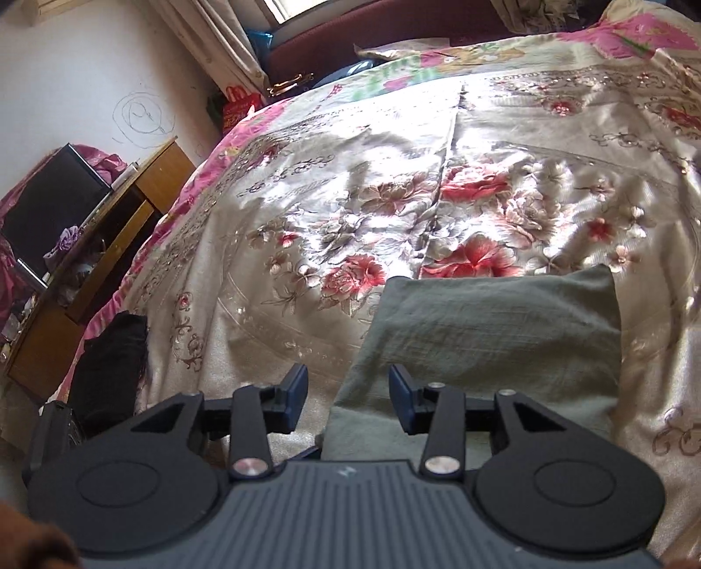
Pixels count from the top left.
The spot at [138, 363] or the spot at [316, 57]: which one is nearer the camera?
That's the spot at [138, 363].
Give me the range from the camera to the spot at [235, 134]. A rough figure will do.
The camera is 1.17m from the spot at [235, 134].
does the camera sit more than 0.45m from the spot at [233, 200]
yes
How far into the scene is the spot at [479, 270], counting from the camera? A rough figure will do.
Roughly 0.31m from the viewpoint.
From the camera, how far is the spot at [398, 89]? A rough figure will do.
The spot at [398, 89] sits about 0.75m away.
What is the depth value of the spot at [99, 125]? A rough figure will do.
Somewhere near 1.34m.
